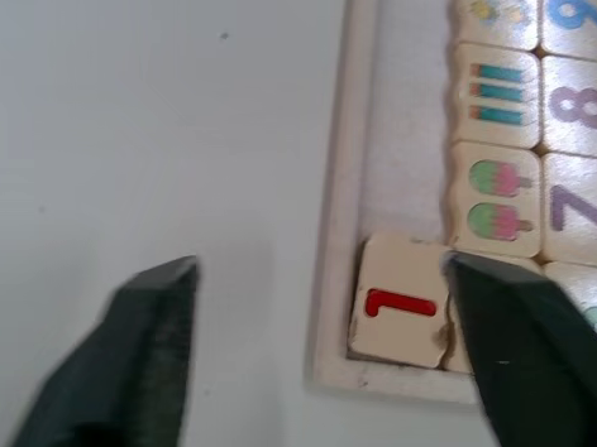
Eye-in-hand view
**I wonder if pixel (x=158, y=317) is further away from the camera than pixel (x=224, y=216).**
nope

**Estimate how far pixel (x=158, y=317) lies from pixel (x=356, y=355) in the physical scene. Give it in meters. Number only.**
0.085

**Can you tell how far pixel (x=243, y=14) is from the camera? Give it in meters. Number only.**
0.167

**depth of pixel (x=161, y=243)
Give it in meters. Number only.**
0.145

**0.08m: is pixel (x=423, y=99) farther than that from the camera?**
yep

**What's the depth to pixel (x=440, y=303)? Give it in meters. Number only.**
0.144

